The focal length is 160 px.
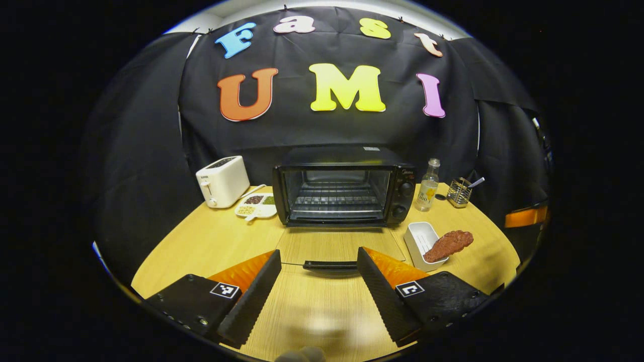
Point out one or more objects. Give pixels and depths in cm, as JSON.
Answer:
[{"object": "electric oven", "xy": [344, 187], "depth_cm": 52.0}]

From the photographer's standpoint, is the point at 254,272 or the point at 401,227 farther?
the point at 401,227

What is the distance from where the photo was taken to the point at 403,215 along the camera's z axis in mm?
349

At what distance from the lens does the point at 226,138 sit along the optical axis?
61.5 centimetres

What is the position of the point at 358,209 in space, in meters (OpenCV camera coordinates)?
(0.100, 0.074, 0.403)

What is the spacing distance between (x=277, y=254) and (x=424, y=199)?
0.460 meters

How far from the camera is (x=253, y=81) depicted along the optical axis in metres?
0.527

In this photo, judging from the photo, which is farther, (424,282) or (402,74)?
(402,74)

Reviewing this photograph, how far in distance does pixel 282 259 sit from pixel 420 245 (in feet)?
1.057

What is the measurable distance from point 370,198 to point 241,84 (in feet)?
2.462

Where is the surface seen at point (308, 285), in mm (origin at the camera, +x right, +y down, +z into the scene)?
(-22, 213, 244)

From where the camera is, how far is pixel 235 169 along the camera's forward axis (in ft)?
1.724

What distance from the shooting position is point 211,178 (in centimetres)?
41.6

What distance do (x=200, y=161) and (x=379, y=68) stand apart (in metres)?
1.003

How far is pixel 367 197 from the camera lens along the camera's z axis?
449mm

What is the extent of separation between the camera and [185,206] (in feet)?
1.980

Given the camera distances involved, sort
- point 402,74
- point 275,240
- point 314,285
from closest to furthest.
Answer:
point 314,285
point 275,240
point 402,74

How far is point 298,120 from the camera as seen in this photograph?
616 millimetres
